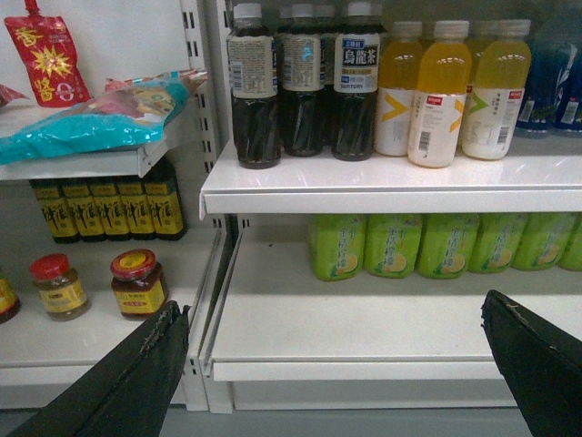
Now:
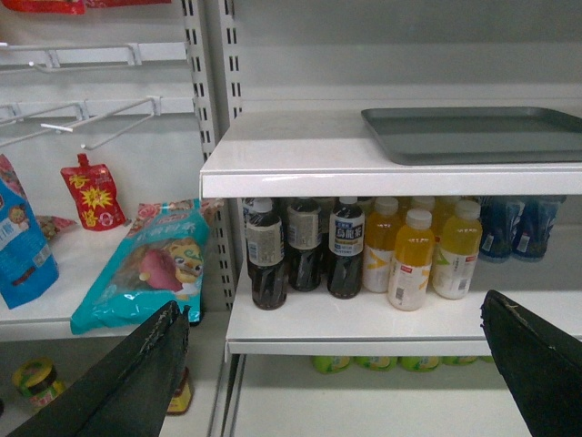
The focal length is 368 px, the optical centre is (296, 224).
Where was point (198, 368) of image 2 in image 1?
[176, 277]
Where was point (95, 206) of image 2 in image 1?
[50, 72]
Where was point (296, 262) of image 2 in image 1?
[292, 112]
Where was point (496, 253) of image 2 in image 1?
[538, 122]
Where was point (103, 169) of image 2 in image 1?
[58, 23]
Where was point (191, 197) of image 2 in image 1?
[169, 71]
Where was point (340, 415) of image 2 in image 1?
[347, 320]
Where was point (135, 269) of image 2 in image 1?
[86, 105]
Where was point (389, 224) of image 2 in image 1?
[411, 54]
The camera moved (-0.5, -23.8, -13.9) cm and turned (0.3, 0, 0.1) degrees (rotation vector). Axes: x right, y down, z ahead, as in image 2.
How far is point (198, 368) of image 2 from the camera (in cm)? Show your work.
Same point in image 1: (176, 277)
Lens distortion: small
Without the rotation = (176, 277) rotated by (-0.3, 0, -0.1) degrees = (176, 279)
Disparity in y = 279 - 368 = -89 px
Pixels from centre = 279 - 224 = 55 px
Depth = (focal length * move down - pixels from centre * move ahead) / disparity = (368 * (-23.8) - 55 * (-13.9)) / (-89) = (-8758.4 - (-764.5)) / (-89) = -7993.9 / (-89) = 89.8 cm
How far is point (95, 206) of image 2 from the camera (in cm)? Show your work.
Same point in image 1: (50, 72)
Lens distortion: small
Without the rotation = (50, 72) rotated by (-0.3, 0, -0.1) degrees = (50, 75)
Disparity in y = 75 - 206 = -131 px
Pixels from centre = 75 - 224 = -149 px
Depth = (focal length * move down - pixels from centre * move ahead) / disparity = (368 * (-23.8) - (-149) * (-13.9)) / (-131) = (-8758.4 - 2071.1) / (-131) = -10829.5 / (-131) = 82.7 cm
